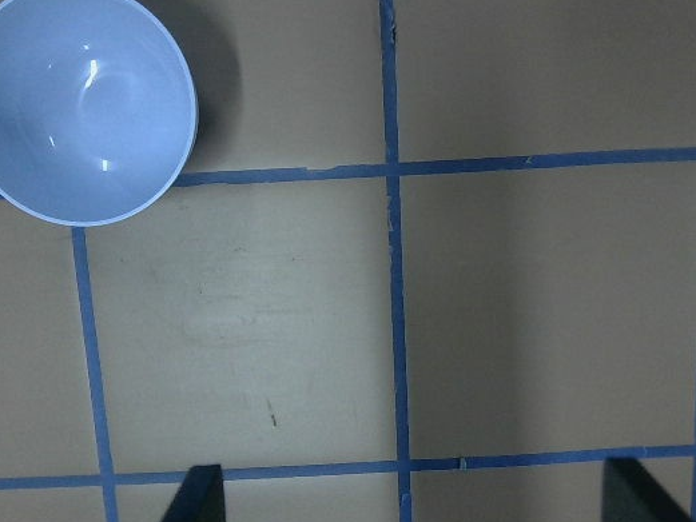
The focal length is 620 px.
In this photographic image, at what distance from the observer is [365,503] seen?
1.680 feet

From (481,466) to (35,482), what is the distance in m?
0.365

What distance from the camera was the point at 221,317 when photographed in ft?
1.592

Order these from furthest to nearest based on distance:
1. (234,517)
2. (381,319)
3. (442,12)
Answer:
(234,517) > (381,319) > (442,12)

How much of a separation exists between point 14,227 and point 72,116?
10.0 centimetres

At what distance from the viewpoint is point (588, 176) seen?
462 millimetres

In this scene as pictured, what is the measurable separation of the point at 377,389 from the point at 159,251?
201 mm

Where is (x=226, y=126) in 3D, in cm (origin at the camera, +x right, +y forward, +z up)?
(-9.0, 45.9, 10.0)

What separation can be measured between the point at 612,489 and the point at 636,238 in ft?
1.227

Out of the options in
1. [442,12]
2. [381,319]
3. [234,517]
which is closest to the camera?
[442,12]

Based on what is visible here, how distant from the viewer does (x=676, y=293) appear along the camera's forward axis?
476mm

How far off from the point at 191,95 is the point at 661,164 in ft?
1.120

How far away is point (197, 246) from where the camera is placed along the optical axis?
1.560ft

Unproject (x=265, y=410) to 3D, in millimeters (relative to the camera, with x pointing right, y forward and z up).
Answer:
(-66, 499, -120)

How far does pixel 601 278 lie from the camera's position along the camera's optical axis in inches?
18.71

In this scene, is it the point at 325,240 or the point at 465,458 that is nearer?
the point at 325,240

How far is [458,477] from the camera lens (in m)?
0.507

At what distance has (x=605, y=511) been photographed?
0.143 metres

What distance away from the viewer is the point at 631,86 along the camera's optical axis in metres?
0.449

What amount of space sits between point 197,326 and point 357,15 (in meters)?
0.263

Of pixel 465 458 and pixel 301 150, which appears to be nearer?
pixel 301 150

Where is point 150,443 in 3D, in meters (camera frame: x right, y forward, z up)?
(-0.160, 0.505, -0.148)

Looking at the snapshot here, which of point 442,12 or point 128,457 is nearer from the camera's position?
point 442,12
